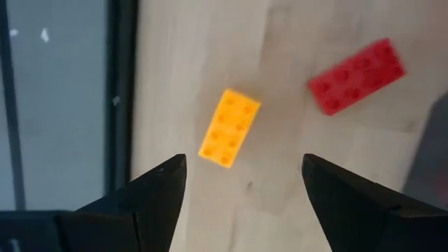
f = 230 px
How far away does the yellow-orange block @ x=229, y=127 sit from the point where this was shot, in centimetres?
around 19.0 cm
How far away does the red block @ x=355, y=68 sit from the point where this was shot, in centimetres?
around 16.8 cm
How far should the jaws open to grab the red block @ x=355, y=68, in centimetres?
around 3.3 cm
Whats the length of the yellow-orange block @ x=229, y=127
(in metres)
around 0.063 m
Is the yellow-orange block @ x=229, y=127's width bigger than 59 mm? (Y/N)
N
